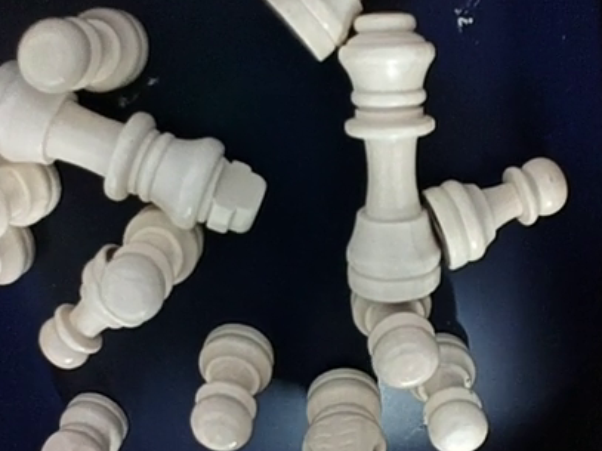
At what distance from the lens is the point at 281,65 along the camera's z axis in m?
0.09

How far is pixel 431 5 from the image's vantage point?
85 mm

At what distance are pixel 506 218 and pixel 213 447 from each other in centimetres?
6.8

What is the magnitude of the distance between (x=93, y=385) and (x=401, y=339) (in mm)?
78

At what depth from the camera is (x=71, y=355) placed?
9.7 cm

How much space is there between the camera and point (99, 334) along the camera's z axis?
0.10m

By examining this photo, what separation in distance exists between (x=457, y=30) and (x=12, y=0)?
0.290 feet

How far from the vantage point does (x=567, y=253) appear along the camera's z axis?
100mm

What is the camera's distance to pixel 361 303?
0.10 m

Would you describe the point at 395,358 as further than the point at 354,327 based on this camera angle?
No

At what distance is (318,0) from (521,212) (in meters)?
0.05

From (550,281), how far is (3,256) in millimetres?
117

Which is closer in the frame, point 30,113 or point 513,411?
point 30,113

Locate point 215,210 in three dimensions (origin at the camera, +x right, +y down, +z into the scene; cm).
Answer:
(-1.4, -0.2, 8.5)

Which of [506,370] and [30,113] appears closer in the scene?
[30,113]

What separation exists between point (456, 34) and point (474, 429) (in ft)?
0.24

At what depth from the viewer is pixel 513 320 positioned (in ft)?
0.35

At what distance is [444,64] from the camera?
89 mm

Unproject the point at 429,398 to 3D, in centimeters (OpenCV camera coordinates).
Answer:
(2.5, 3.4, 9.3)

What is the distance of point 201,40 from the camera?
0.09 meters

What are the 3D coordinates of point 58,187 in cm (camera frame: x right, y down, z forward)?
(-5.0, -0.8, 9.7)
